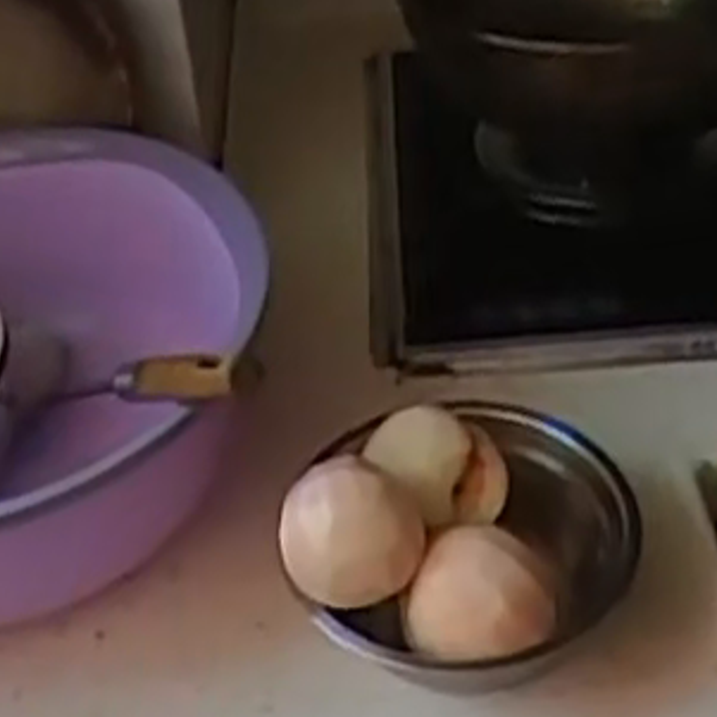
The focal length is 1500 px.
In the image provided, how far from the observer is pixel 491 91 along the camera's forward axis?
0.905 metres

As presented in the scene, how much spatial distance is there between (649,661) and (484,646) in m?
0.099

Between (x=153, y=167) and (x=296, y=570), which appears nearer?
(x=296, y=570)

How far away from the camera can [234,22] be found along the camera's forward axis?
112.7cm

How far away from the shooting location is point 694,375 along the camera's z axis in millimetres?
871

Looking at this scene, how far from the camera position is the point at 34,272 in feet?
2.955

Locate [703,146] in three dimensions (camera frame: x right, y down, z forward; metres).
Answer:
(0.218, -0.134, 0.950)

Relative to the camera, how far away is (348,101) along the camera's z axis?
1.208 meters

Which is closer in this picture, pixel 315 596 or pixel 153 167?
pixel 315 596

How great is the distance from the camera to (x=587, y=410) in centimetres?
86.9

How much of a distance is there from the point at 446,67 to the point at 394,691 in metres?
0.414

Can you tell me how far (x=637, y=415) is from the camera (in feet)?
2.813

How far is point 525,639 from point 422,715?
78 mm

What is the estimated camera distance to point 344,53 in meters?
1.148

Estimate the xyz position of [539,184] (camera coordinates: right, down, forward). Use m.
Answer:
(0.119, -0.114, 0.984)

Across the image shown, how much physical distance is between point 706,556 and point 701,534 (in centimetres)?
1.7

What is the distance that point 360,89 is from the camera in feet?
3.892

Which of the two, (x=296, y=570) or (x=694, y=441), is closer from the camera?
(x=296, y=570)

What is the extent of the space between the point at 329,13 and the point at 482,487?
0.496 meters

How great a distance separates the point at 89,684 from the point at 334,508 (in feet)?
0.562

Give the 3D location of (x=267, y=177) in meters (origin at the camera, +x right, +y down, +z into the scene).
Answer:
(-0.078, -0.155, 1.273)
